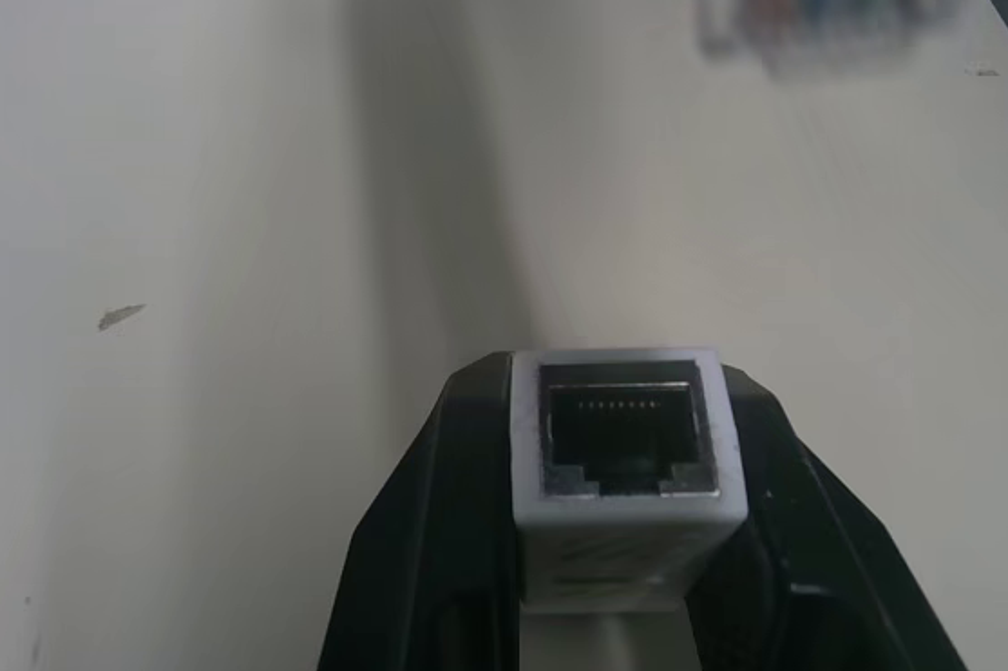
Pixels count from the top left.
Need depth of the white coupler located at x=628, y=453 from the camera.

Maybe 68 millimetres.

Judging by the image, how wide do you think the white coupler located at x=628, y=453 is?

I'd estimate 21 millimetres.

